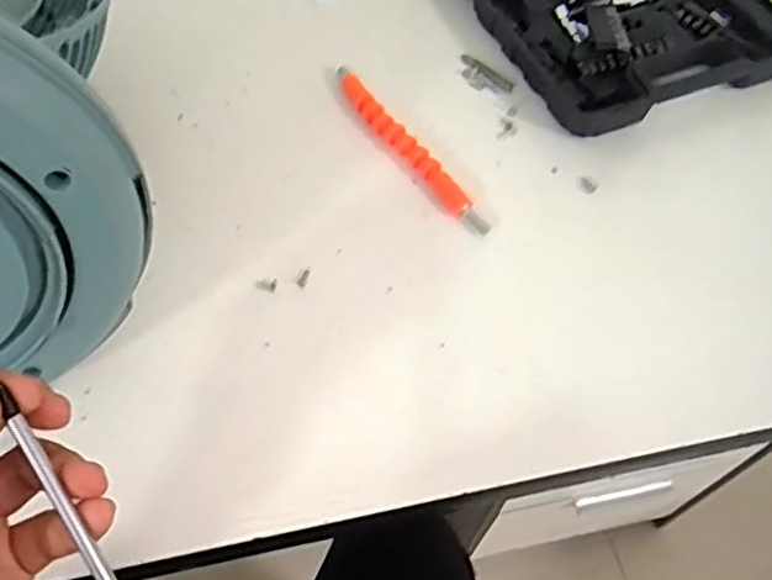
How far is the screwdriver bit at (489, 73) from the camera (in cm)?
54.9
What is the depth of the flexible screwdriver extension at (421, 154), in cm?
50.0
